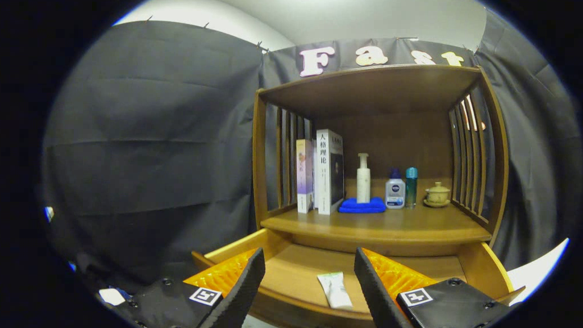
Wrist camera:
Q: camera to the folded blue cloth seen at 362,206 distance pls
Roughly is fine.
A: around 0.49 m
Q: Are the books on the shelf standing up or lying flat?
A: The books are standing upright.
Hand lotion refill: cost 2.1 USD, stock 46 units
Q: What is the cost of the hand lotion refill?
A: 2.1 USD
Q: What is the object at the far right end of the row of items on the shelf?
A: A small lidded cup
Q: The white pump bottle seen at 363,180 — depth? Roughly is fine.
A: around 0.55 m
Q: Roughly how far is the cabinet seen at 378,228 from point 295,170 in the actual scene? Roughly is fine.
A: around 0.32 m
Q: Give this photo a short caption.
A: Gripper facing a wooden shelf unit
Q: I want to know how far the saucer seen at 437,205 is from the camera. Roughly is fine.
A: around 0.43 m
